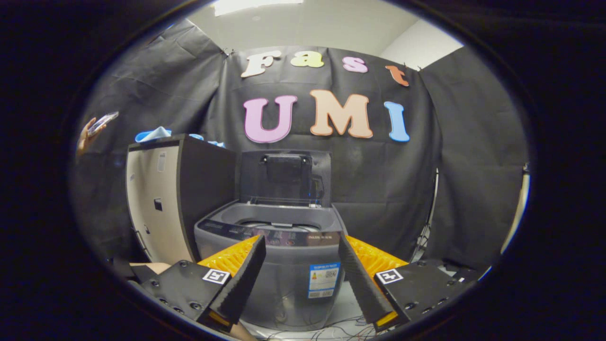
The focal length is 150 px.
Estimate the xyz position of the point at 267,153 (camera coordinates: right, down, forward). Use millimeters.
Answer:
(-147, -99, 561)

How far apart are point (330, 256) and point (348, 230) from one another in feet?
1.794

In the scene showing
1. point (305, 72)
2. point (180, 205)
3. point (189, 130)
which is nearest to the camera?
point (180, 205)

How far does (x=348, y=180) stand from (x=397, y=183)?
29.4cm

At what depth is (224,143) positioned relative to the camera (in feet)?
2.504

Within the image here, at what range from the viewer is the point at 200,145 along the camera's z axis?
1.057 ft

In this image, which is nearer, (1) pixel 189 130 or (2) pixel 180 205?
(2) pixel 180 205

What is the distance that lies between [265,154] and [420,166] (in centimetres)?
86.1

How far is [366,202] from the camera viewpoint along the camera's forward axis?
0.755 m

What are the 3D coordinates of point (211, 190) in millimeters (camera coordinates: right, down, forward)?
(-286, 47, 400)

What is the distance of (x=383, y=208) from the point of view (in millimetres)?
760

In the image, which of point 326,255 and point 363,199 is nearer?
point 326,255

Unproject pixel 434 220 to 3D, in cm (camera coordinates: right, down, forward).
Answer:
(89.1, 35.3, 76.4)

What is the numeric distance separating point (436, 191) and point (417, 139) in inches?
16.99

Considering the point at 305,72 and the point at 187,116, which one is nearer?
the point at 187,116

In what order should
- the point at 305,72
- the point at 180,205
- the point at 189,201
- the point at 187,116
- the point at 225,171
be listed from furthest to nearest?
1. the point at 305,72
2. the point at 187,116
3. the point at 225,171
4. the point at 189,201
5. the point at 180,205

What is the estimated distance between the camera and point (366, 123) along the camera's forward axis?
0.730 metres

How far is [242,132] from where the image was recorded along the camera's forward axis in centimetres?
75.8

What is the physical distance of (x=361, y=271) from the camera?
0.076 meters

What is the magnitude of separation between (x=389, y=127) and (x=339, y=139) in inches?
12.52

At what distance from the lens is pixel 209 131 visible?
74.1 centimetres

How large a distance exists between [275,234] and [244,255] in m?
0.223

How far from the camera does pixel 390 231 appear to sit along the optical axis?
0.775 metres
